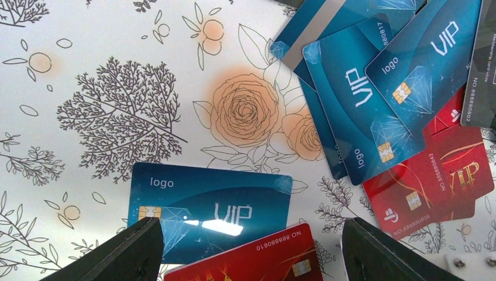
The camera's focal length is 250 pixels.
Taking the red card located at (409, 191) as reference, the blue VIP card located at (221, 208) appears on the left side in the photo.
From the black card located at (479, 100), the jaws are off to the left as seen in the photo.
